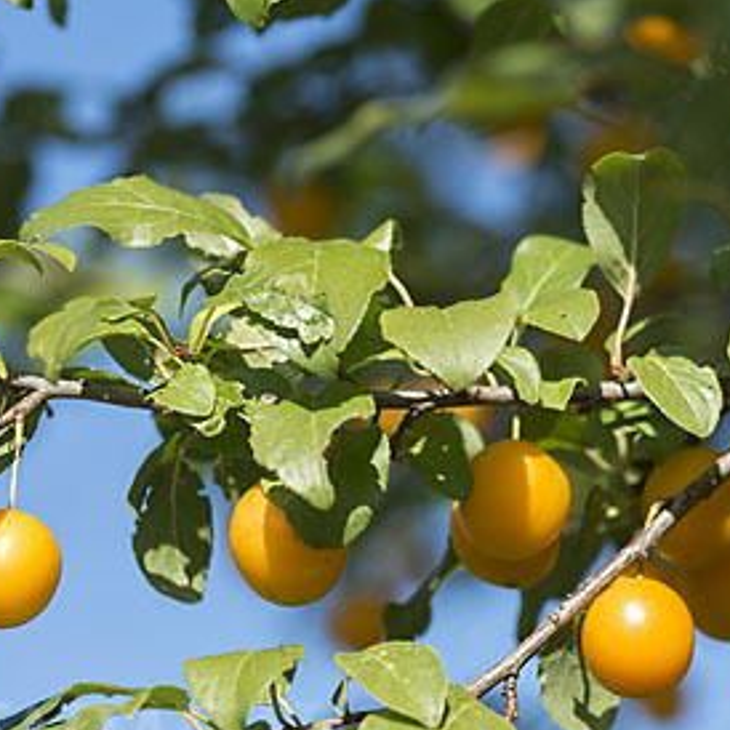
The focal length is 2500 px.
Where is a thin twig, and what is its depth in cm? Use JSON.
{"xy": [619, 560], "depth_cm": 52.4}
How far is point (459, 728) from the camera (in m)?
0.475
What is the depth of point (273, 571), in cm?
52.1
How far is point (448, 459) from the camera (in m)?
0.526
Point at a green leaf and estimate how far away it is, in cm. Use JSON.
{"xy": [142, 217], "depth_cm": 54.5}
